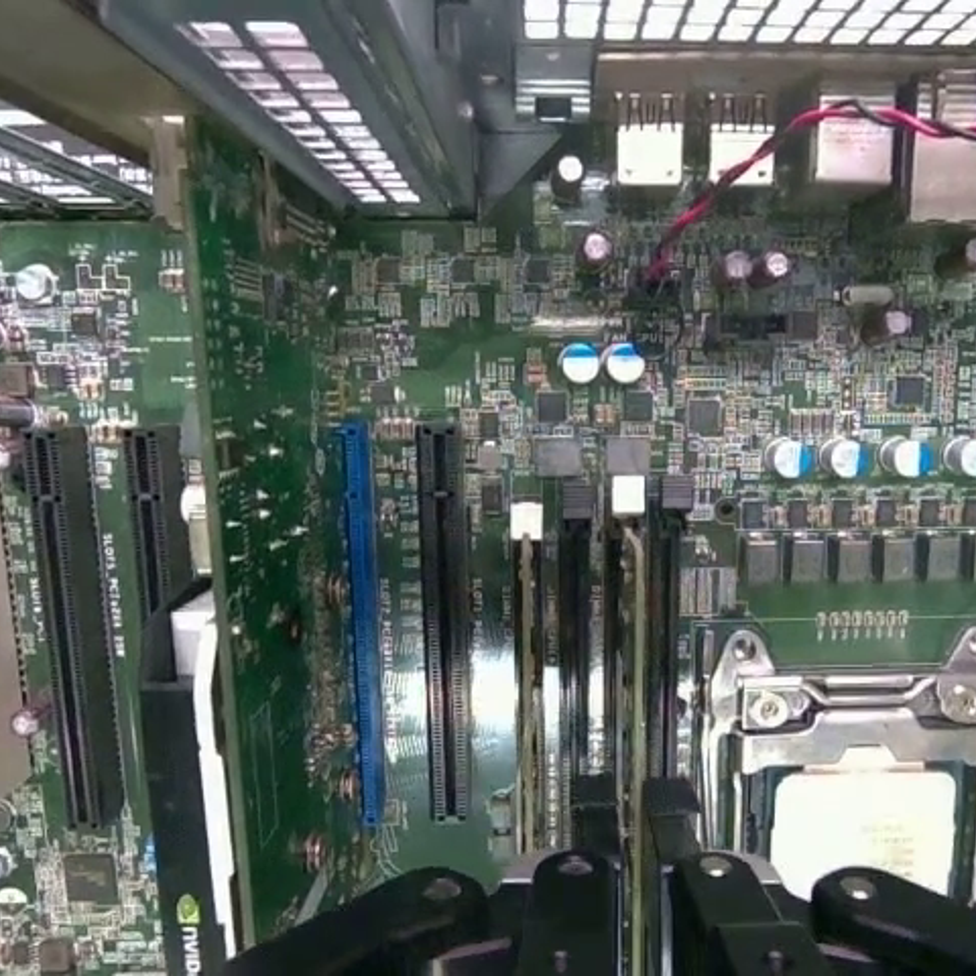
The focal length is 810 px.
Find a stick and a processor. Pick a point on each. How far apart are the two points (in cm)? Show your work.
Stick: pixel (627, 649), depth ≈ 18.3 cm
Processor: pixel (863, 826), depth ≈ 18.7 cm
Offset in the image plane ≈ 7.0 cm
Depth offset = 18.7 - 18.3 = 0.4 cm
Distance = √(offset in the image plane² + depth offset²) = √(7.0² + 0.4²) = 7.0 cm
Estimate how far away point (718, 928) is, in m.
0.094
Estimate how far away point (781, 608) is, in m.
0.186
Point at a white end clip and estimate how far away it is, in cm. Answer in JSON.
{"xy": [627, 495], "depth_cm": 16.1}
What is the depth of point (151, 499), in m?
0.167
